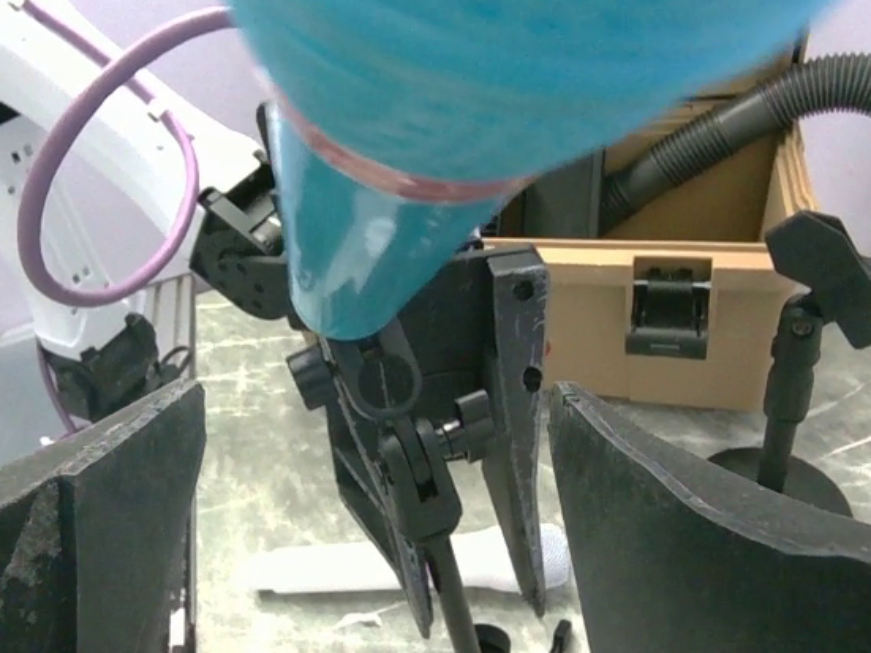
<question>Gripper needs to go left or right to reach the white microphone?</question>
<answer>left</answer>
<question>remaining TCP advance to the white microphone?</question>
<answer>9.4 centimetres</answer>
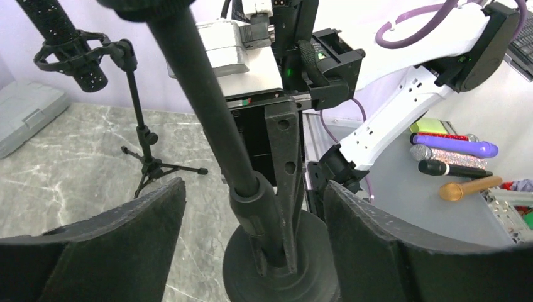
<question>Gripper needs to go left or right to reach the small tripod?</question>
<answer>left</answer>
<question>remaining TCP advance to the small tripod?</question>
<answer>23.8 centimetres</answer>
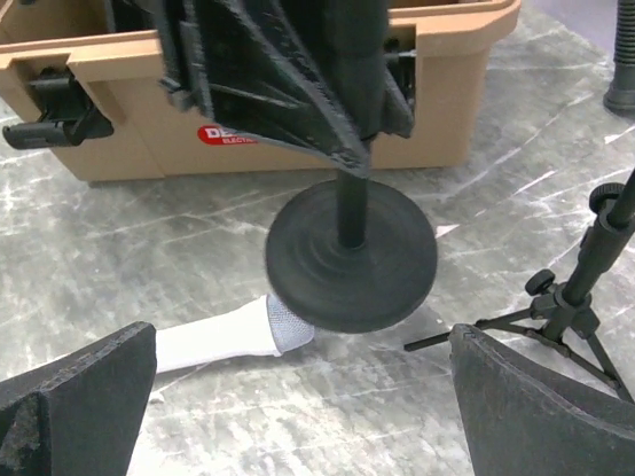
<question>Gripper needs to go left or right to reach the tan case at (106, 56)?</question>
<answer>left</answer>
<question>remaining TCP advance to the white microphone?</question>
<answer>12.9 centimetres</answer>
